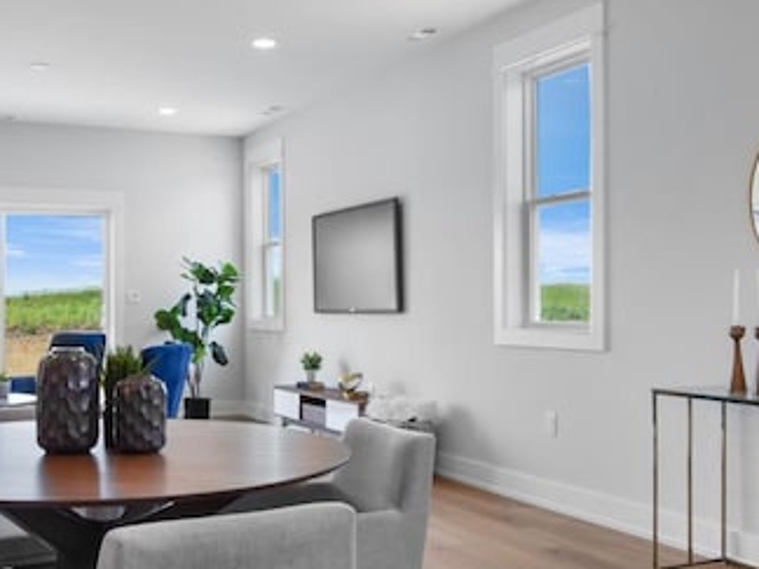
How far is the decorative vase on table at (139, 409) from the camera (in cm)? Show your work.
Endpoints: (139, 373), (139, 455)
Real size: about 18.7 cm
Size in the image = 455 - 373 = 82 px
Focal length: about 970 px
Distance = focal length * real size / size in the image = 970 * 18.7 / 82 = 221.2 cm
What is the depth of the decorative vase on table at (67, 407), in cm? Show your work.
Endpoints: (67, 346), (67, 455)
Real size: about 25.1 cm
Size in the image = 455 - 346 = 109 px
Distance = focal length * real size / size in the image = 970 * 25.1 / 109 = 223.4 cm
